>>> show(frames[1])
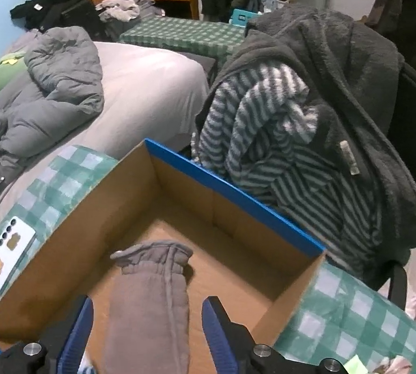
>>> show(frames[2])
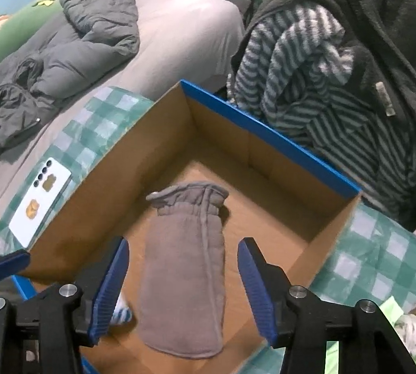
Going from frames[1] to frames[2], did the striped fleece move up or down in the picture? up
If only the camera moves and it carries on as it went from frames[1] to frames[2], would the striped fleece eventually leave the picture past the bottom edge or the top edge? the top edge
